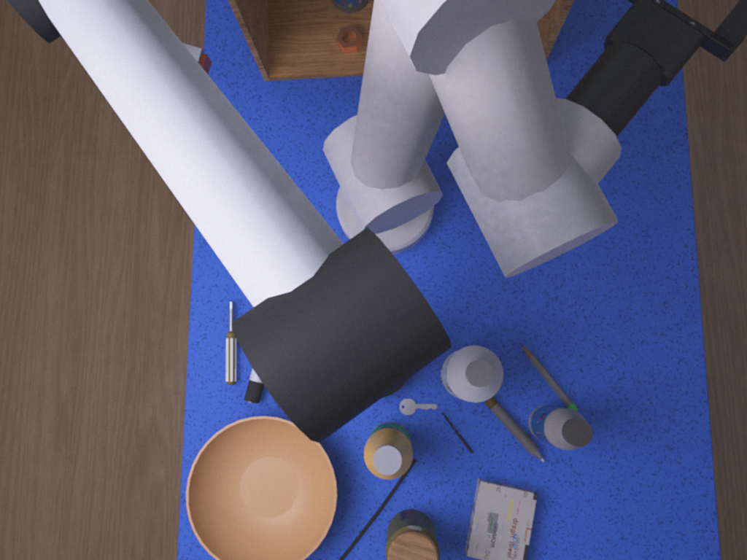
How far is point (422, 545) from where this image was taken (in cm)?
68.9

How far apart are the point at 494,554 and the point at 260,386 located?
36.7 cm

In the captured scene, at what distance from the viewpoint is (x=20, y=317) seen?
151.6cm

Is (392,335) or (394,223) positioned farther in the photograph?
(394,223)

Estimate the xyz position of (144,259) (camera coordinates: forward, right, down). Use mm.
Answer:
(1526, -564, -51)

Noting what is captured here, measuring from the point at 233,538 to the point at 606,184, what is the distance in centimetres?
68.9

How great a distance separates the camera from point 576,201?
473mm

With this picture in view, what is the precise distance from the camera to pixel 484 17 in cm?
35.9

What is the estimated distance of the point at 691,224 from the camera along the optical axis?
0.854m

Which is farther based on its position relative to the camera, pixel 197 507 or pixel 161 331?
pixel 161 331

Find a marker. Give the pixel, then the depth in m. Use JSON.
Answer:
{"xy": [513, 428], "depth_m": 0.807}

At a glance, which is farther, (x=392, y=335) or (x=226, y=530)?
(x=226, y=530)

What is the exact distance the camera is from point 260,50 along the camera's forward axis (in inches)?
33.65

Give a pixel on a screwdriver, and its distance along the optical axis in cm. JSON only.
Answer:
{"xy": [230, 349], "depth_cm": 83.8}

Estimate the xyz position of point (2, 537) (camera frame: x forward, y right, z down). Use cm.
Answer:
(143.6, -85.8, 59.5)

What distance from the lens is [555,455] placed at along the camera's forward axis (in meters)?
0.813

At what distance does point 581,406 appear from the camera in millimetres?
821

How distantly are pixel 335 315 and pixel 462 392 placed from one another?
0.446 meters

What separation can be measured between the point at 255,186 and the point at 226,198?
0.058ft
